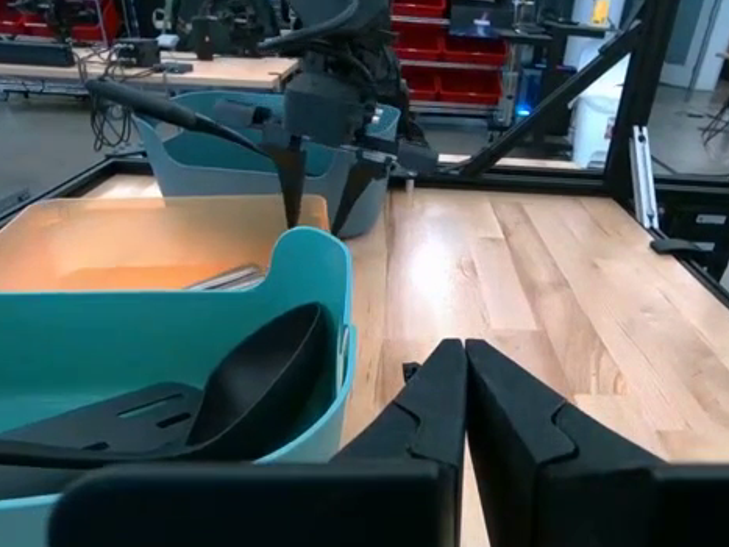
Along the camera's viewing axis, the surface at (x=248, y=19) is 2688 mm out.
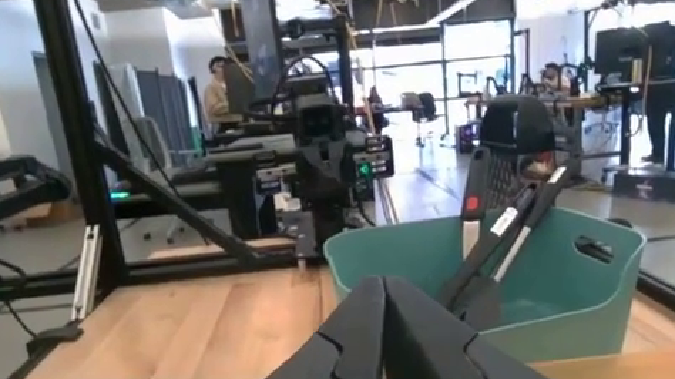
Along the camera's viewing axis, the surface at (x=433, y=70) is 5060 mm out.
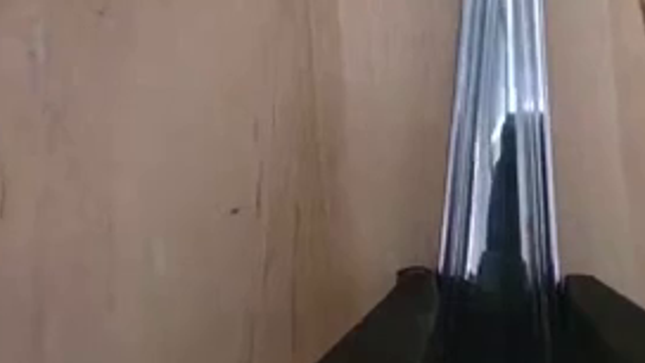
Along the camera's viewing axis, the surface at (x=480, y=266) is 89 mm out.
